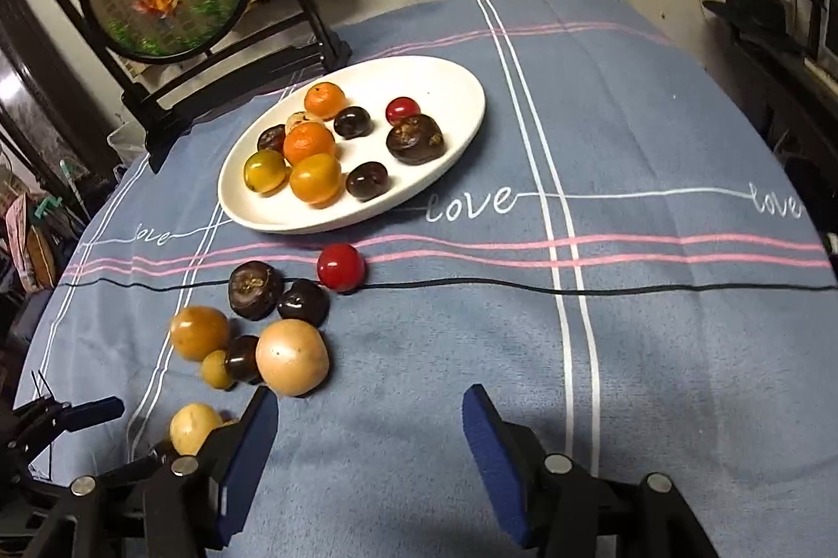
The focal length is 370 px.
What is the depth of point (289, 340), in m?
0.20
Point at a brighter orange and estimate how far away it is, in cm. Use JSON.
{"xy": [311, 137], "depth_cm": 28.9}
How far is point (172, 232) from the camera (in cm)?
38.1
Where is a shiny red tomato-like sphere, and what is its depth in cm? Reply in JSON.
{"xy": [341, 268], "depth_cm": 23.0}
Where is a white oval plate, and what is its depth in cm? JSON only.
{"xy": [445, 92], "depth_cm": 30.7}
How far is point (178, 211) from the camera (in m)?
0.40
